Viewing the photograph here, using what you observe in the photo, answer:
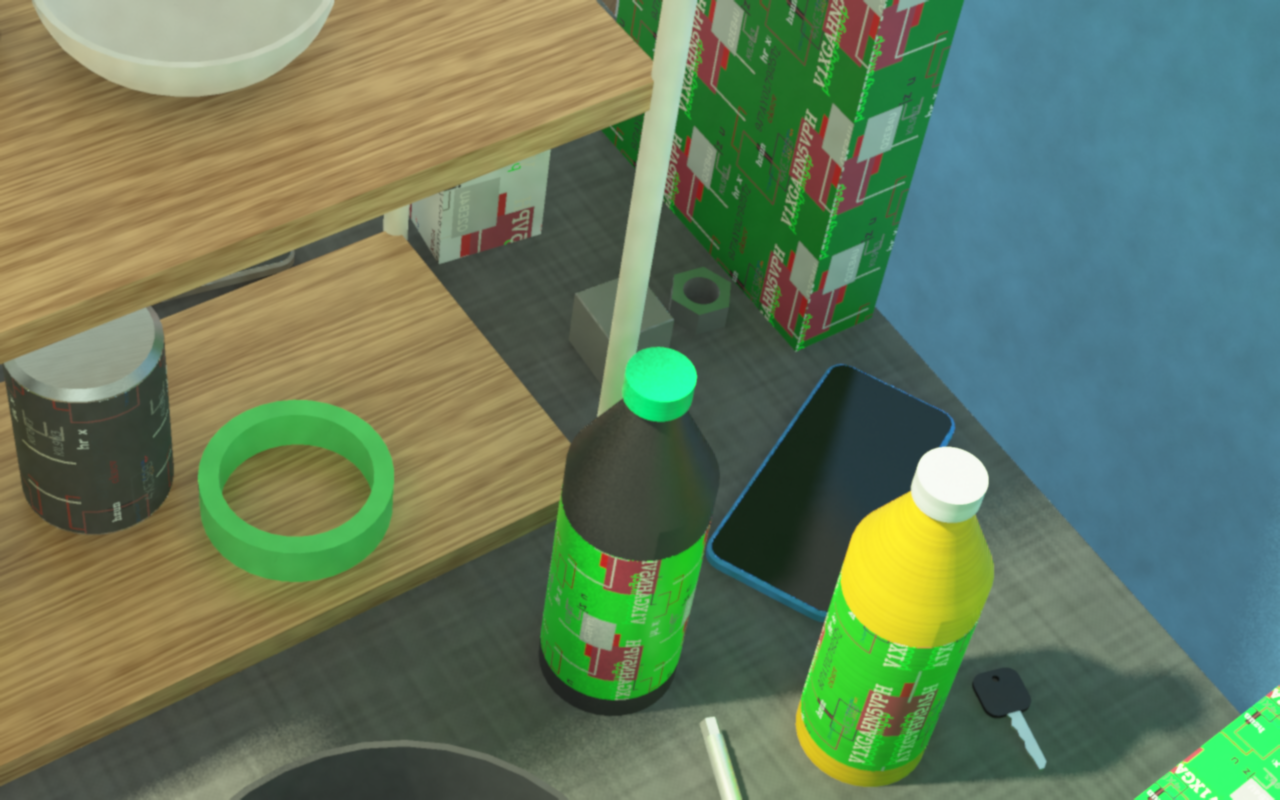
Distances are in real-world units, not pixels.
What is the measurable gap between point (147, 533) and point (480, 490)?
167 mm

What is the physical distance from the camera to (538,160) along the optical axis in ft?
4.015

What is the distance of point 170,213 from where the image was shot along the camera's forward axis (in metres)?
0.848

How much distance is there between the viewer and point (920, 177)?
1.605m

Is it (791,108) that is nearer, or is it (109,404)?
(109,404)

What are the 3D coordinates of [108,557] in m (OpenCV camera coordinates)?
(-0.258, 0.077, 1.078)

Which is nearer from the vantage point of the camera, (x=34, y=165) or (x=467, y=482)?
(x=34, y=165)

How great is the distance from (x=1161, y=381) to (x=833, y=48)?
46.6 centimetres

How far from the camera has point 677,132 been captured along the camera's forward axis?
49.48 inches

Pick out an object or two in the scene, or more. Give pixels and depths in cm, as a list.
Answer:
- nut [702,289]: 125.1 cm

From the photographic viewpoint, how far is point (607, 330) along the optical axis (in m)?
1.179

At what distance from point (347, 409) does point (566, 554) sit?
0.206 meters

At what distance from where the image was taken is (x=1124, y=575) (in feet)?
5.151

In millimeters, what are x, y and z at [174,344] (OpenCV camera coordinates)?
(-245, -29, 1169)

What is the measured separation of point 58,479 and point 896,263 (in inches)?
31.21

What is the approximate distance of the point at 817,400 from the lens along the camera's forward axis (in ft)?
3.957

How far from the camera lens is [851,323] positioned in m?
1.251

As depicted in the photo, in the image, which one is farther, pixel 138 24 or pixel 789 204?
pixel 789 204
